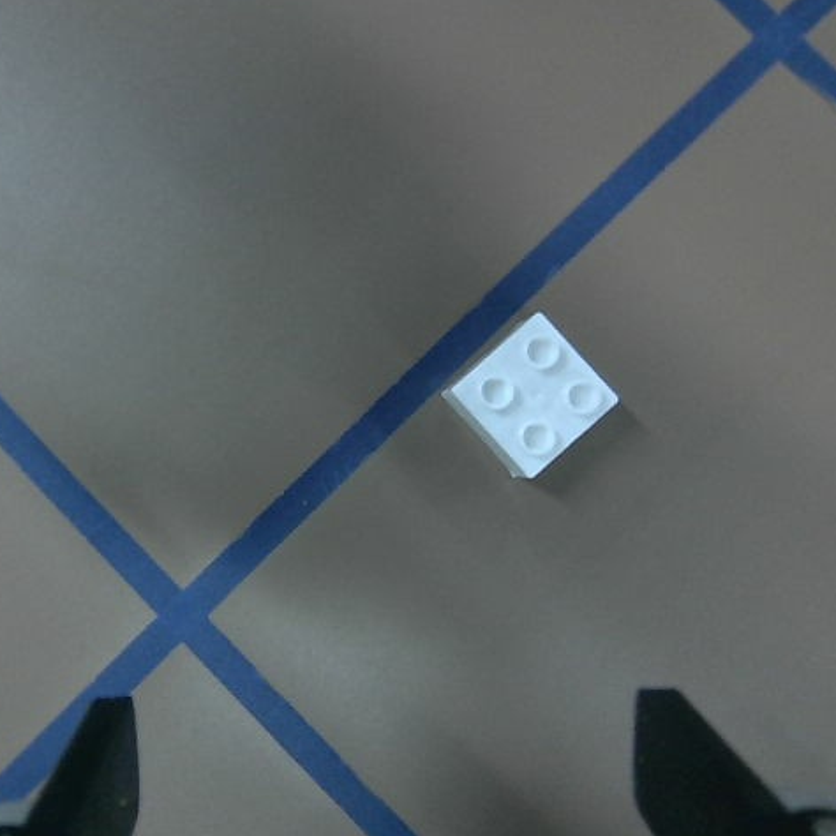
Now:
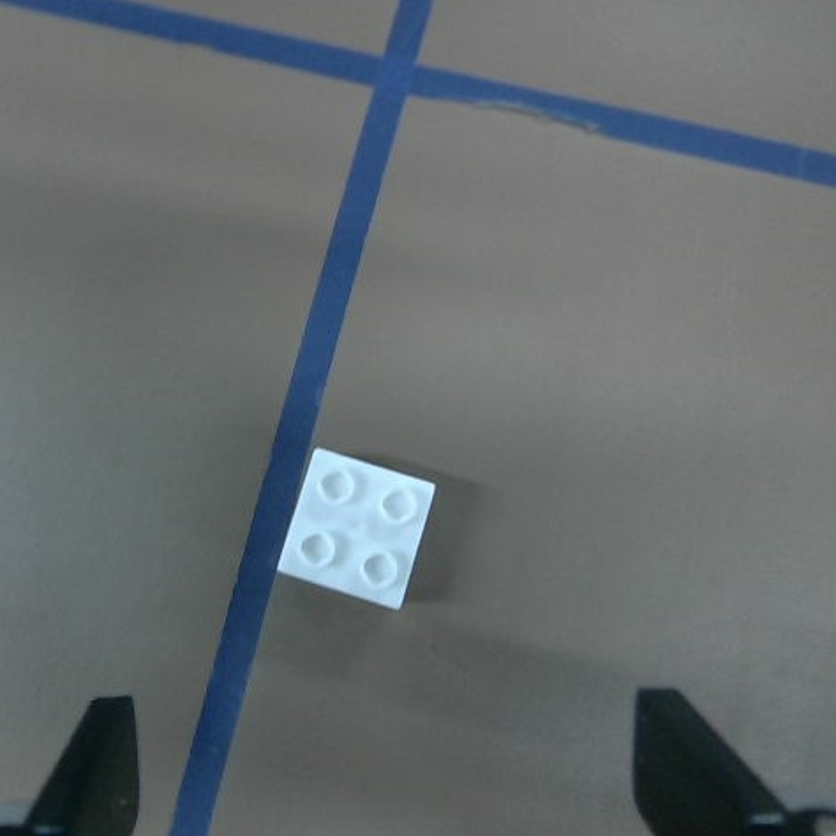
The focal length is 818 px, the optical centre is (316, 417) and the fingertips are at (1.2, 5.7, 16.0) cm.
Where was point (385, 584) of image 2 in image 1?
[533, 452]
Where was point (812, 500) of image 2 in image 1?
out of view
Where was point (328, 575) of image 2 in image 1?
[490, 418]
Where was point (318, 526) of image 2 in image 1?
[506, 374]
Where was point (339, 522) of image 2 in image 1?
[524, 382]
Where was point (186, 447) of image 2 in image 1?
[416, 252]
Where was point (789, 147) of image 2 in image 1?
out of view
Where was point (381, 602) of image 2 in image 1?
[520, 465]
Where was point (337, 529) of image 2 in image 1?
[520, 387]
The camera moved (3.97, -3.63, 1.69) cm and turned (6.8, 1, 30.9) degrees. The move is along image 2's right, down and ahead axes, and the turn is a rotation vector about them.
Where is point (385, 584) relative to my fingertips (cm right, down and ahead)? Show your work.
Match in image 1: (533, 452)
Lens distortion: small
Corrected for the turn = (533, 452) rotated by (-6.8, -1, -30.9) degrees = (532, 432)
Shift in y = 432 - 584 = -152 px
Pixels from centre = 432 - 417 = 15 px
Depth = (focal length · move down - pixels from centre · move ahead) / shift = (818 · (-3.63) - 15 · 1.69) / (-152) = (-2969.34 - 25.35) / (-152) = -2994.69 / (-152) = 19.7 cm
Right of the camera = (x - centre x) · depth / focal length = (385 - 316) · 19.7 / 818 = 1.7 cm
Down from the camera = (y - centre y) · depth / focal length = (584 - 417) · 19.7 / 818 = 4.0 cm
From the fingertips = (right, down, depth) - fingertips = (1.7, 4.0, 19.7) - (1.2, 5.7, 16.0) = (0.5, -1.7, 3.7) cm
Is that point where the fingertips would close? no
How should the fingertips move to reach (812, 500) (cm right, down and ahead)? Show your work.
Match in image 1: out of view, so can't triangulate
Estimated depth ≈ 21.5 cm
Right of the camera = (x - centre x) · depth / focal length = (812 - 316) · 21.5 / 818 = 13.0 cm
Down from the camera = (y - centre y) · depth / focal length = (500 - 417) · 21.5 / 818 = 2.2 cm
From the fingertips = (right, down, depth) - fingertips = (13.0, 2.2, 21.5) - (1.2, 5.7, 16.0) = (11.8, -3.5, 5.5) cm
Is that point where the fingertips would close? no
